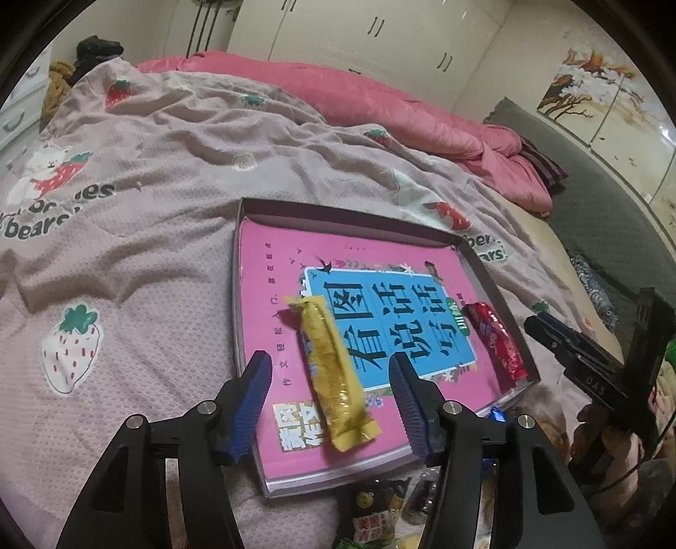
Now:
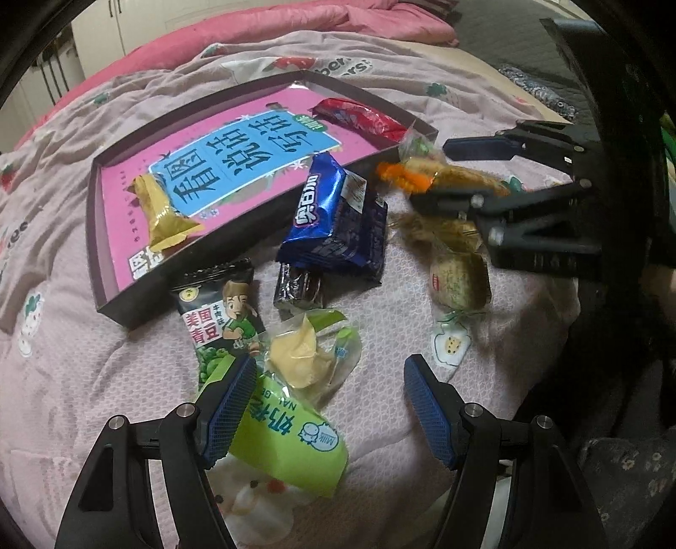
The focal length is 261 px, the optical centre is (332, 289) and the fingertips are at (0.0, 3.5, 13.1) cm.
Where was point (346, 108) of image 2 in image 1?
[494, 327]
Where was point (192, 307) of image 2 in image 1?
[365, 512]
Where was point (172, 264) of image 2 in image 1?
[358, 476]
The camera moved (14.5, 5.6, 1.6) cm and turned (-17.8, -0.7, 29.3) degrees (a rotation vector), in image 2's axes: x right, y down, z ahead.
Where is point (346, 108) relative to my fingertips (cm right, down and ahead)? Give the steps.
Match in image 1: (494, 327)
Lens distortion: too large to triangulate
Depth ~ 21.3 cm
Right of the camera ~ 1.4 cm
Down from the camera ~ -17.9 cm
Offset = (right, down, depth) - fingertips = (1.4, -17.9, 21.3) - (0.0, 3.5, 13.1) = (1.4, -21.4, 8.2) cm
Would the fingertips close on that exact spot? no
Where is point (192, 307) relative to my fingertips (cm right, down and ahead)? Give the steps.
Match in image 1: (365, 512)
Lens distortion: too large to triangulate
Depth ~ 12.2 cm
Right of the camera ~ -7.3 cm
Down from the camera ~ 0.9 cm
Offset = (right, down, depth) - fingertips = (-7.3, 0.9, 12.2) - (0.0, 3.5, 13.1) = (-7.3, -2.6, -0.9) cm
Would the fingertips close on that exact spot? no
